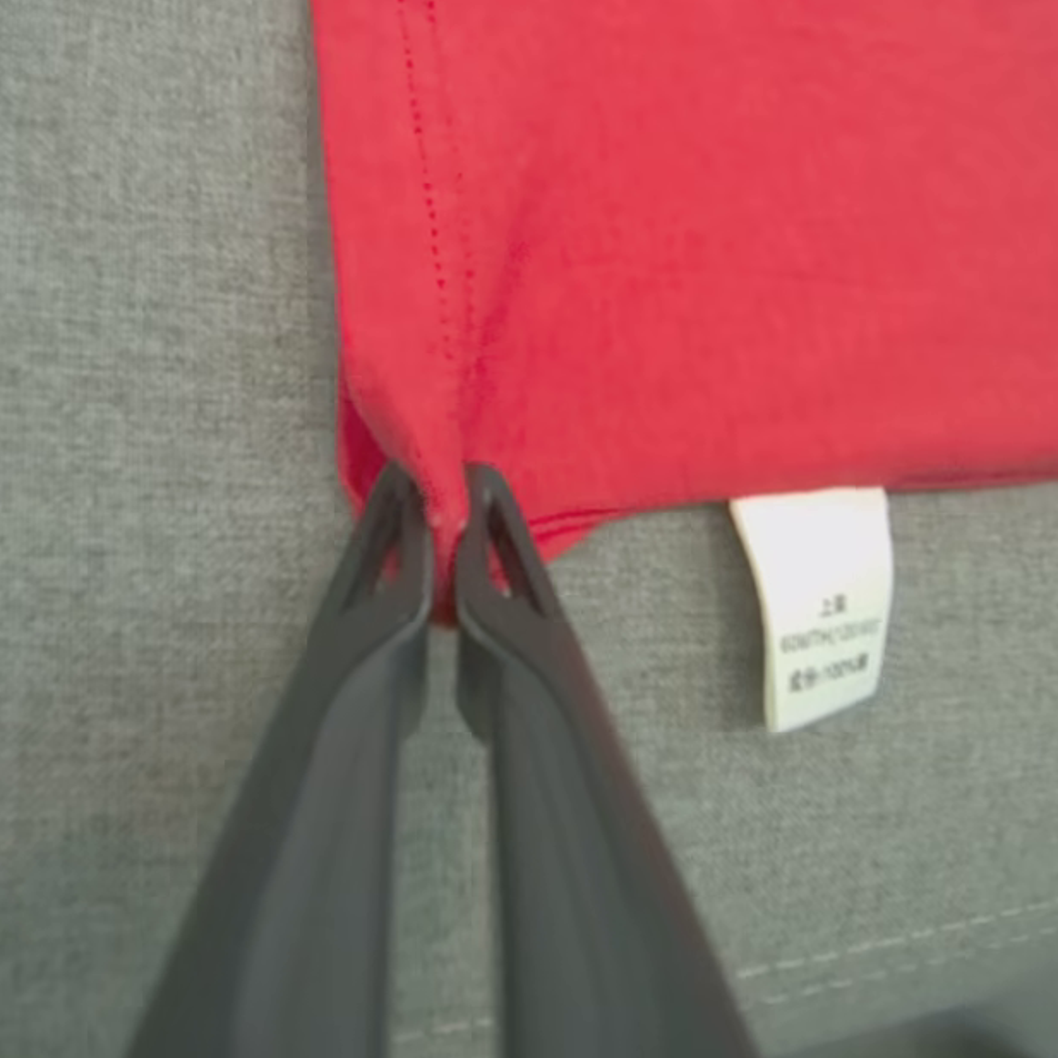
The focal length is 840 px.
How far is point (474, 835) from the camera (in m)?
0.10
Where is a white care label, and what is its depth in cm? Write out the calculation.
Pixel: (813, 601)
Edge pixels: (806, 492), (843, 708)
Size in the image = sqrt((843 - 806)^2 + (708 - 492)^2) = 219 px
Physical size: about 3.0 cm
Distance = focal length * physical size / size in the image = 840 * 3.0 / 219 = 11.5 cm
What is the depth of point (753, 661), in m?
0.11
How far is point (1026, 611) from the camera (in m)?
0.12
